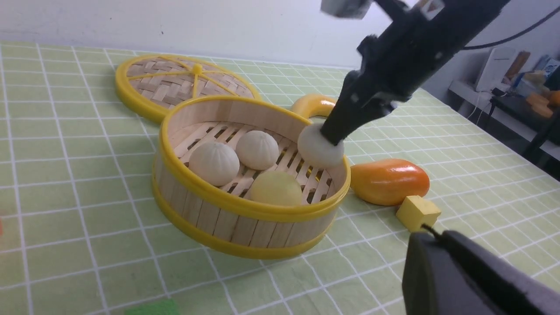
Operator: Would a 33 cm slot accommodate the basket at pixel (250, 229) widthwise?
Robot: yes
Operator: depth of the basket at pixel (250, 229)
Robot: Seen from the camera, the basket at pixel (250, 229) lies at a depth of 37.4 cm.
